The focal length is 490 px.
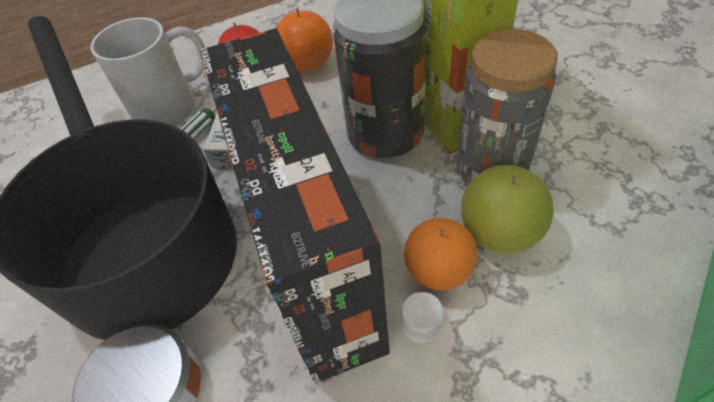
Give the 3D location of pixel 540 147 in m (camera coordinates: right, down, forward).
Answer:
(0.188, -0.055, 0.506)

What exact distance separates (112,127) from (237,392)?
0.836 ft

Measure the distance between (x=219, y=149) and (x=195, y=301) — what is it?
0.16 m

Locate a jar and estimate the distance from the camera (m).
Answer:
[505,100], 0.379 m

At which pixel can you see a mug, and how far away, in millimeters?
(149,70), 511 millimeters

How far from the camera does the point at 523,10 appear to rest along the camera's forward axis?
654 mm

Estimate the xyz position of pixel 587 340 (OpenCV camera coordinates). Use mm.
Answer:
(178, 108, 381)

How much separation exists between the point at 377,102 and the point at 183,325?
0.842 ft

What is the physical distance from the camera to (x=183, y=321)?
0.42 meters

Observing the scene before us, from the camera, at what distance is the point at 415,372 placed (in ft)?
1.24

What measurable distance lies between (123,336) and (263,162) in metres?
0.19

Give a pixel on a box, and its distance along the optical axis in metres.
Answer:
[300,206], 0.279 metres

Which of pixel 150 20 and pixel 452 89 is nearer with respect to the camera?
pixel 452 89

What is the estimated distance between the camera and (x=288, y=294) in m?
0.27

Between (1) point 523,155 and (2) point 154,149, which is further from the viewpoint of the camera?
(2) point 154,149

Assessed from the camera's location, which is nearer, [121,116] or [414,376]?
[414,376]

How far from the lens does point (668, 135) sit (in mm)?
501

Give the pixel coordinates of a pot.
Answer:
(114, 217)

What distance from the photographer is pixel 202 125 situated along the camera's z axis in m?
0.55

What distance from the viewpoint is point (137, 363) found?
364 millimetres

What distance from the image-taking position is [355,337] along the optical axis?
34.0 cm
